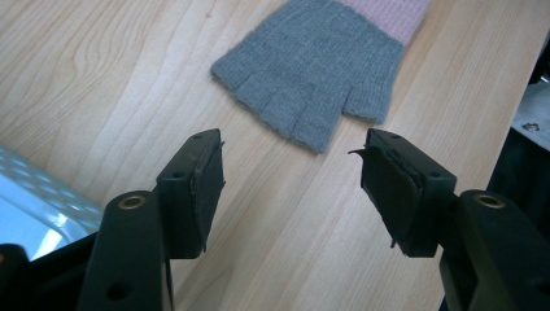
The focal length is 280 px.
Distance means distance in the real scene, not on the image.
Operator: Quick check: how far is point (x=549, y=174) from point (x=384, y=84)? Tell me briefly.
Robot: Somewhere around 5.5 inches.
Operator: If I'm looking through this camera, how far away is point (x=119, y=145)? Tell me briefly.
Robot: Point (x=119, y=145) sits about 6.8 inches away.
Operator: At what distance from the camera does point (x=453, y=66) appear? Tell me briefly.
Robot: Around 8.7 inches.
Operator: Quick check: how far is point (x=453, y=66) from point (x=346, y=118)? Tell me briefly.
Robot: I get 4.0 inches.
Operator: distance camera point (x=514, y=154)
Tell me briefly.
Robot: It's about 8.5 inches away.
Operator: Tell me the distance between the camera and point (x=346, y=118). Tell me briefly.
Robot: Point (x=346, y=118) sits about 7.8 inches away.
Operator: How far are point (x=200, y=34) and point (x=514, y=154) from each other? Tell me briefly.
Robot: roughly 9.9 inches
